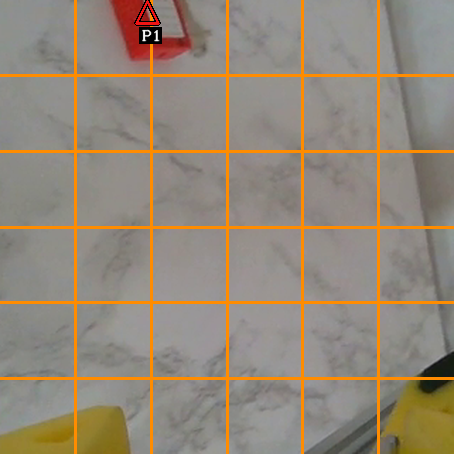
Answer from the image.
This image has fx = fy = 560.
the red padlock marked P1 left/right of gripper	Left
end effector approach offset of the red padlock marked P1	0.273 m
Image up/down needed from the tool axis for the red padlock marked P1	Up
